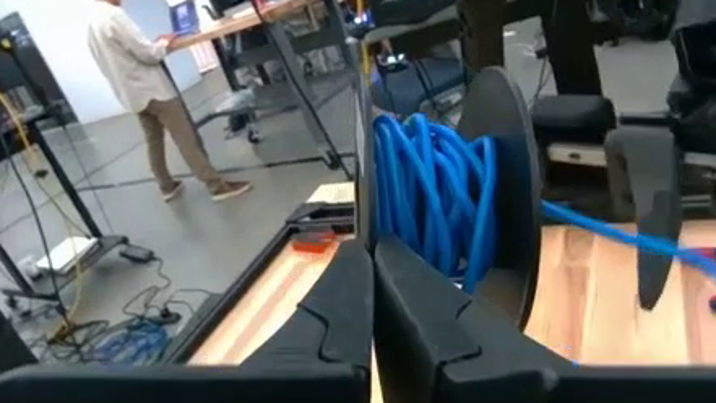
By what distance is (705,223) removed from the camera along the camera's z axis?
0.656 m

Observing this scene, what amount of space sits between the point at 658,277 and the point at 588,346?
1.172 ft

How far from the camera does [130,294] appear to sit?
2639 millimetres

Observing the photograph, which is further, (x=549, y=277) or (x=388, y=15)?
(x=388, y=15)

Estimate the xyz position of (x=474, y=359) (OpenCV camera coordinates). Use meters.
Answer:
(0.013, 0.018, 0.061)

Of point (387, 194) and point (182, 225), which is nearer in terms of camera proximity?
point (387, 194)

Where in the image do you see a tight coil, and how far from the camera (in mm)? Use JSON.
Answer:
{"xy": [431, 190], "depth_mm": 123}

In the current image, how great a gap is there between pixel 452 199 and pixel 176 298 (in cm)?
255.2

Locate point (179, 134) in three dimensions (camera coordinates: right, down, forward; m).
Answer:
(-1.151, -0.433, 3.282)

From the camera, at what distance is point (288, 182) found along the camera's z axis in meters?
3.249

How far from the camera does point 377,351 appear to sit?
0.091m

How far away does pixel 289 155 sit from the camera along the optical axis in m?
3.633

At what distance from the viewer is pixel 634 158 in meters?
0.248

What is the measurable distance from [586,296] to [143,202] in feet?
12.186

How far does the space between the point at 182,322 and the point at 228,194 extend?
126.7 cm

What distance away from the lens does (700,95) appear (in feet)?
0.790

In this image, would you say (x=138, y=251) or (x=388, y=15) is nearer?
(x=388, y=15)

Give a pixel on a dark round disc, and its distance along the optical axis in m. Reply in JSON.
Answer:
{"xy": [517, 187], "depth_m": 0.124}

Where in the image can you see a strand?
(637,239)

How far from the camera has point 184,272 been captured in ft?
8.729
